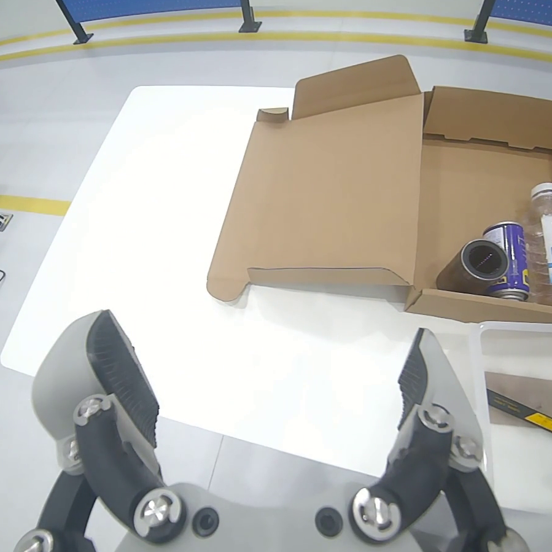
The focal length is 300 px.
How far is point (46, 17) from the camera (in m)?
2.248
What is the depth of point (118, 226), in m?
0.486
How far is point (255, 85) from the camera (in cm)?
172.9
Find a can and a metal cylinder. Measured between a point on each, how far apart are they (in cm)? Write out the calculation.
Can: pixel (509, 234), depth ≈ 34.1 cm
Metal cylinder: pixel (479, 264), depth ≈ 32.7 cm
Offset in the image plane ≈ 6.3 cm
Depth offset = 34.1 - 32.7 = 1.4 cm
Distance = √(offset in the image plane² + depth offset²) = √(6.3² + 1.4²) = 6.5 cm
